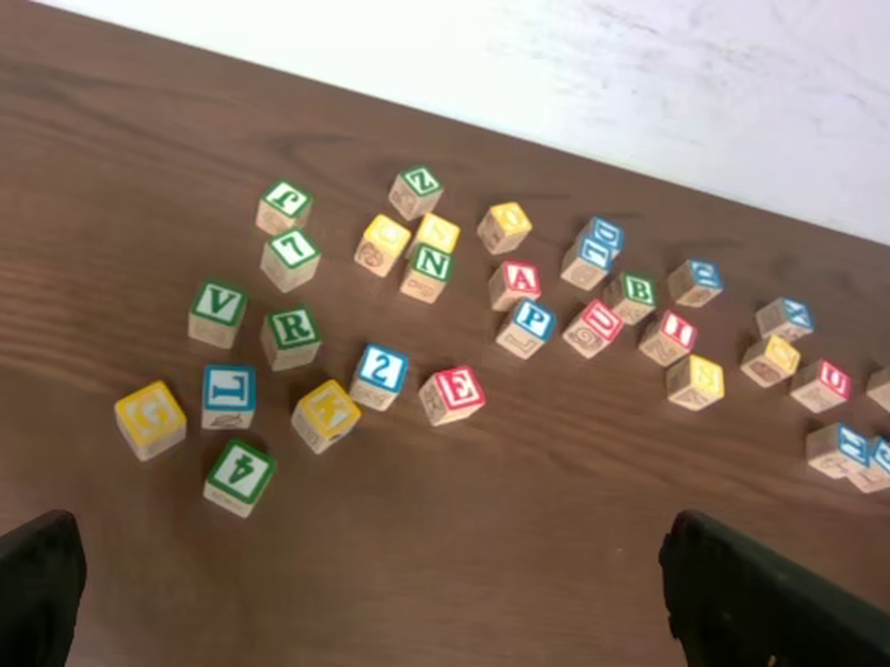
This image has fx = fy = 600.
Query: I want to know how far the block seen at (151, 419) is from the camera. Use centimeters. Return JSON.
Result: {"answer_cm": 34.2}
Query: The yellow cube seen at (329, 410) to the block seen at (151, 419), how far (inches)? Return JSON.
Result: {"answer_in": 4.1}
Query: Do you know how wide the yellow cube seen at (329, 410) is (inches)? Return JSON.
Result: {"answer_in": 1.6}
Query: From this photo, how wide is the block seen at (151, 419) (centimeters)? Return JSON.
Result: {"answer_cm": 3.2}
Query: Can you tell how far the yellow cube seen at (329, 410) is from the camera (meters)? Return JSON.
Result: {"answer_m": 0.375}
